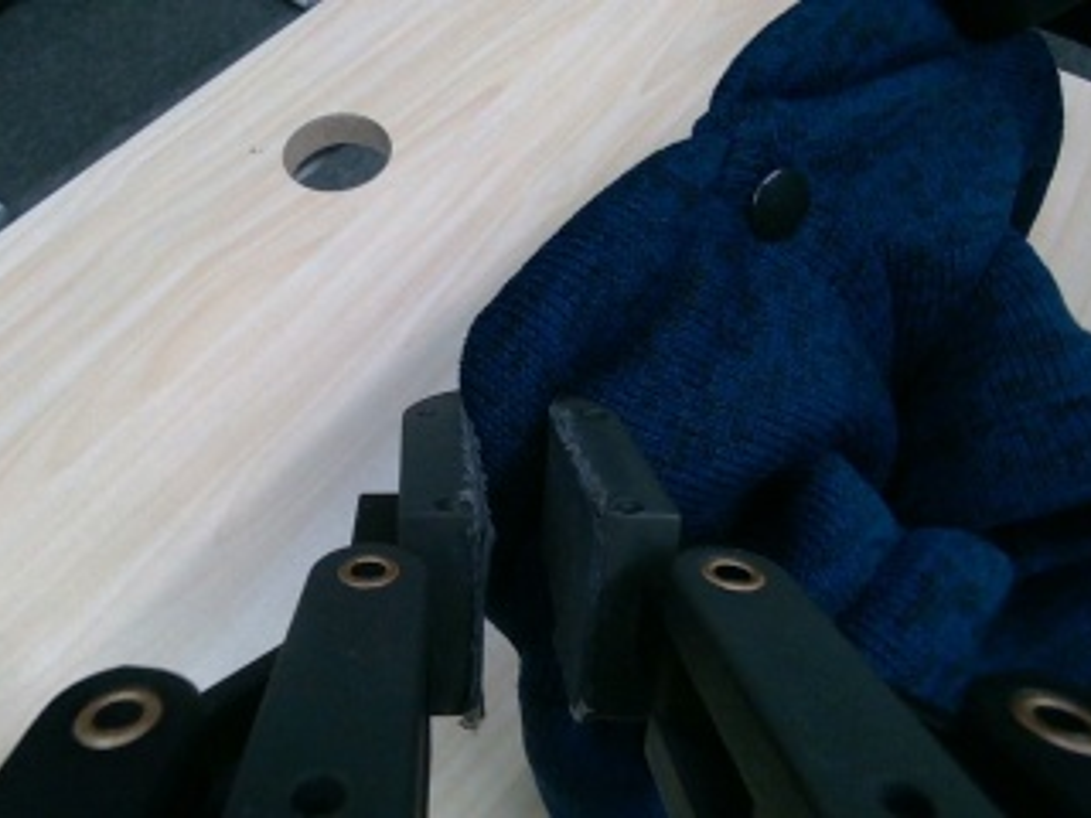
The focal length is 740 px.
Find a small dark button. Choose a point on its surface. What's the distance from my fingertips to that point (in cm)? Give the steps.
Where the fingertips would meet: at (502, 458), depth ≈ 11.4 cm
Small dark button: at (782, 192), depth ≈ 10.2 cm
Forward = object depth − fingertip depth = 10.2 − 11.4 = -1.2 cm
Right of the fingertips ≈ 3.8 cm
Down from the fingertips ≈ -3.8 cm
Straight-line distance = √(forward² + right² + down²) = √((-1.2)² + 3.8² + (-3.8)²) = 5.5 cm
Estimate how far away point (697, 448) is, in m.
0.094
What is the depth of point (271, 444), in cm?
27.1
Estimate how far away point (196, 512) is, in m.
0.260
